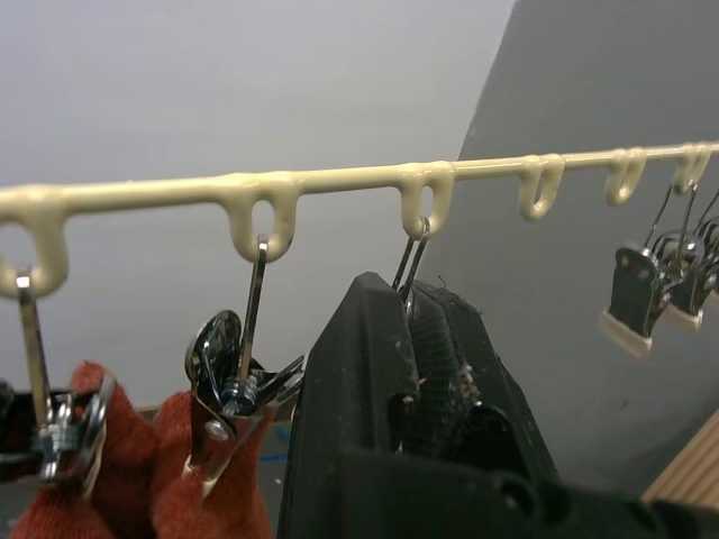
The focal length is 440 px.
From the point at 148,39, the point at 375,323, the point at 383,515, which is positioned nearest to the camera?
the point at 383,515

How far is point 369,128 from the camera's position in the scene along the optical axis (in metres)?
0.76

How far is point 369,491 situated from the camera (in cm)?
5.1

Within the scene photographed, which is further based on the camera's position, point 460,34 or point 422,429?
point 460,34

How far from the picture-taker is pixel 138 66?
589mm

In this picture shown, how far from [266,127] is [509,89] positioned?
1.380 feet

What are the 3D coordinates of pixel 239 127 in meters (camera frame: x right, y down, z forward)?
(-0.180, -0.221, 0.677)

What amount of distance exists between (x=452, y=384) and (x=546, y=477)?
0.02m

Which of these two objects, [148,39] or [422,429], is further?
[148,39]

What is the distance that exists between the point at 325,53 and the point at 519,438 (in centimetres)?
71.4

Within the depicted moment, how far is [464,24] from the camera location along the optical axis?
74.1 centimetres

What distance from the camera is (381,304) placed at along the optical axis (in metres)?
0.08

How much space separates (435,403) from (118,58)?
26.46 inches

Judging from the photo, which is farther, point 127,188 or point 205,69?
point 205,69

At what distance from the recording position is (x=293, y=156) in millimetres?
731

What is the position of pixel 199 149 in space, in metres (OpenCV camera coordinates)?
(-0.239, -0.185, 0.669)

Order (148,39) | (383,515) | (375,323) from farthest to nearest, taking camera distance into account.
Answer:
(148,39) → (375,323) → (383,515)

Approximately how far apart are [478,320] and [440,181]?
3.8 centimetres

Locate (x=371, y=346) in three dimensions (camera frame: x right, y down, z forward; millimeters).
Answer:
(2, 12, 69)

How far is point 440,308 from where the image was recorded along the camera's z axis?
0.272 feet

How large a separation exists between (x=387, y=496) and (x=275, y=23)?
0.70 meters

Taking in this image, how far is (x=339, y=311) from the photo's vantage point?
0.276ft

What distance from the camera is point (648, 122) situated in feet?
1.93
